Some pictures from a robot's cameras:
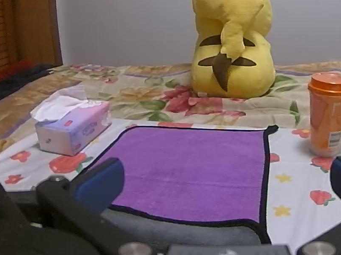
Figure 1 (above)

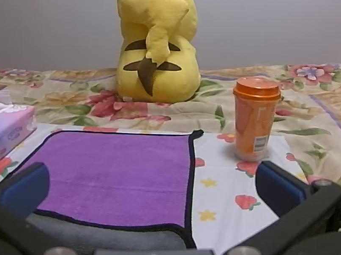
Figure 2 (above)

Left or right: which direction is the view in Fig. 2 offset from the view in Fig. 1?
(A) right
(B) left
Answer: (A) right
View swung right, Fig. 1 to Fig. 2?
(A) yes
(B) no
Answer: (A) yes
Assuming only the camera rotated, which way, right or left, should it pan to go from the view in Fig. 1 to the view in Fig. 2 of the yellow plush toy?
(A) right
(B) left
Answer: (A) right
